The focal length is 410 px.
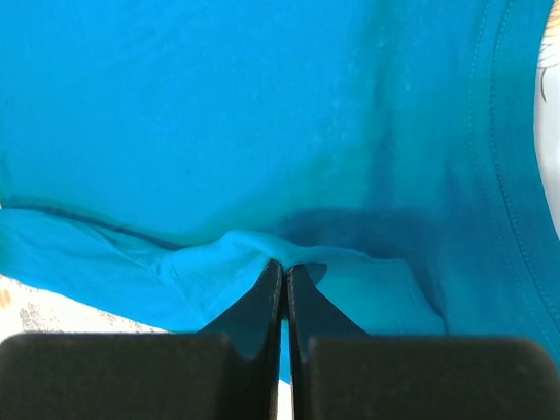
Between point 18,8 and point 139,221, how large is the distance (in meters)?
0.255

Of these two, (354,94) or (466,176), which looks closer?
(466,176)

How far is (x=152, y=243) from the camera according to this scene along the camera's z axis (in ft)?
1.099

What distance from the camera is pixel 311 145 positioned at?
0.220 meters

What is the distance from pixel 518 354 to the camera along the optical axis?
3.2cm

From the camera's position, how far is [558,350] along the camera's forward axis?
16.0cm

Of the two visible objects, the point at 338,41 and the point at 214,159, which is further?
the point at 214,159

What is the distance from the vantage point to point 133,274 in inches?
13.60

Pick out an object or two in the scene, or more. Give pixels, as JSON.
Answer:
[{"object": "cloth", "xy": [269, 252]}]

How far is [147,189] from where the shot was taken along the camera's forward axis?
0.324m

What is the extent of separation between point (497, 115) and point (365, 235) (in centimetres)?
8.3

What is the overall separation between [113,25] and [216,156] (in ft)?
0.464

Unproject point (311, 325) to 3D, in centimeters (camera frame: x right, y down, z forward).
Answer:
(0.6, 2.4, 8.3)

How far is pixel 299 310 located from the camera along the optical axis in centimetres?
9.3

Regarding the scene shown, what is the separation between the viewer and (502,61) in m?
0.156

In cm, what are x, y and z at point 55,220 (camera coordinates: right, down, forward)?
(-22.5, 1.1, 40.7)

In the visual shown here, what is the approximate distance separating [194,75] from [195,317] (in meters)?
0.176

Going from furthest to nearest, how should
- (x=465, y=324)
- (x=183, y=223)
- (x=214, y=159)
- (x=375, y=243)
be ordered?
1. (x=183, y=223)
2. (x=214, y=159)
3. (x=375, y=243)
4. (x=465, y=324)
